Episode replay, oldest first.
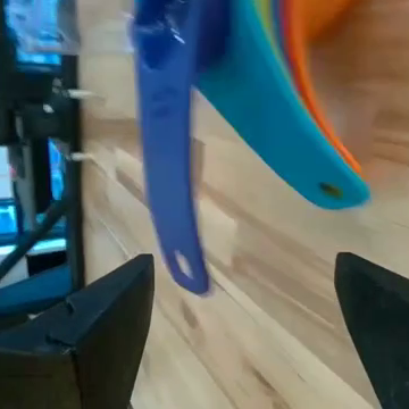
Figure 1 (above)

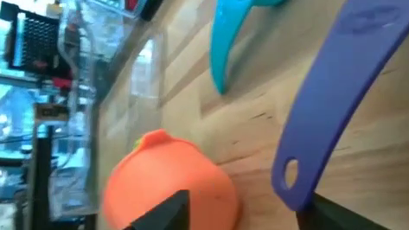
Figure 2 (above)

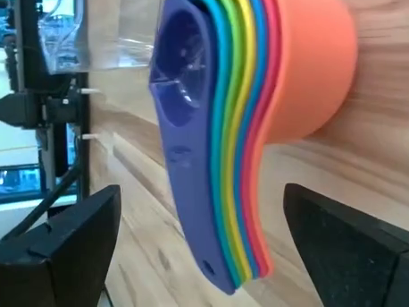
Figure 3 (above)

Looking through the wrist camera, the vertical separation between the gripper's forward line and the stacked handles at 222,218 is 1.2 cm down.
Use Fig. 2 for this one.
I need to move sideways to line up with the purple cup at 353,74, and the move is 2.6 cm to the right.
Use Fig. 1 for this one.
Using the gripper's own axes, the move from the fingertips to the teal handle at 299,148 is 1.9 cm to the right, 3.0 cm up and 3.0 cm forward.
